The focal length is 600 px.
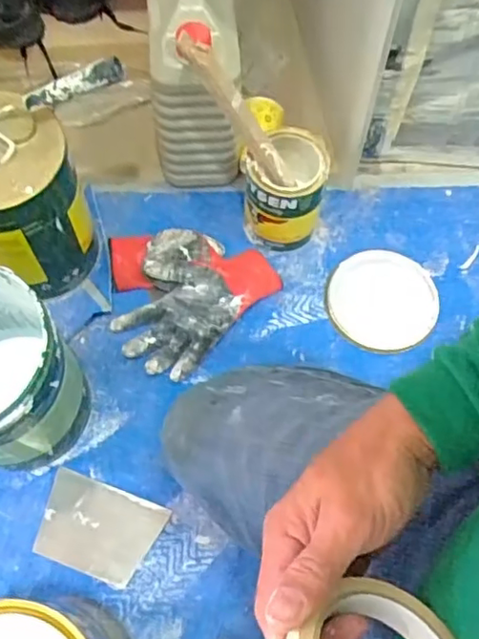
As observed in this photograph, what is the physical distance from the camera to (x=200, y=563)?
2.228 ft

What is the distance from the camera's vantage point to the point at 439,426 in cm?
33.7

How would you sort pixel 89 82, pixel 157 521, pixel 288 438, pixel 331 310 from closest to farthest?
pixel 288 438
pixel 89 82
pixel 157 521
pixel 331 310

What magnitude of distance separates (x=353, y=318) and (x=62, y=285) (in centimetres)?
39.1

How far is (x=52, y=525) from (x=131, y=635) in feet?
0.50

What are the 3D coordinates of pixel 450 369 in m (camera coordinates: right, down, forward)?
(0.119, 0.028, 0.336)

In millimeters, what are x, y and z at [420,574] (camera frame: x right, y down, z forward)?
(123, 174, 396)

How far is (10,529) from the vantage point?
2.268 feet

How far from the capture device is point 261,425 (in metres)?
0.54

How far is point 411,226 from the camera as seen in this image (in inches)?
35.18

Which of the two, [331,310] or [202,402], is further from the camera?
[331,310]

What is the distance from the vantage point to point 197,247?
32.36 inches

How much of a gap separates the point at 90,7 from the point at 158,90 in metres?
0.26

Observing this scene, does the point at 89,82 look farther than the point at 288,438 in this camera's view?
Yes

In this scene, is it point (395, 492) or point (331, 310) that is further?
point (331, 310)

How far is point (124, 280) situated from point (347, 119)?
0.40 m

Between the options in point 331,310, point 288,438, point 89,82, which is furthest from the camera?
point 331,310

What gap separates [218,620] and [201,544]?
84mm

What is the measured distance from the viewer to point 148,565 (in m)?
0.67

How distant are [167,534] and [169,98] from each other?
522 mm

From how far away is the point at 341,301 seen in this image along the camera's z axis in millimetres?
822

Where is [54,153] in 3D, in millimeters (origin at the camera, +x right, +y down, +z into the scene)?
(-202, -181, 676)

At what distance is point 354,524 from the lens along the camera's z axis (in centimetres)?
29.6
